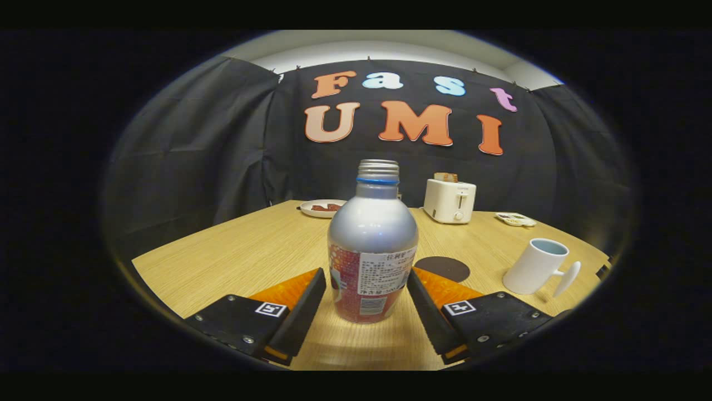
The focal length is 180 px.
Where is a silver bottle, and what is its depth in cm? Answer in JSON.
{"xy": [371, 245], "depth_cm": 11.2}
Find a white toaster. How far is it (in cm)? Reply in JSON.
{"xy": [449, 200], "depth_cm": 49.1}
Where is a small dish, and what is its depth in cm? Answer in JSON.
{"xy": [516, 219], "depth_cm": 50.7}
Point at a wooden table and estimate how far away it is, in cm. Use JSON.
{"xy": [233, 262], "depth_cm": 26.3}
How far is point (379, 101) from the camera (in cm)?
76.7
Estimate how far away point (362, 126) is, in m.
0.815
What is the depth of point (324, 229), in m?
0.478
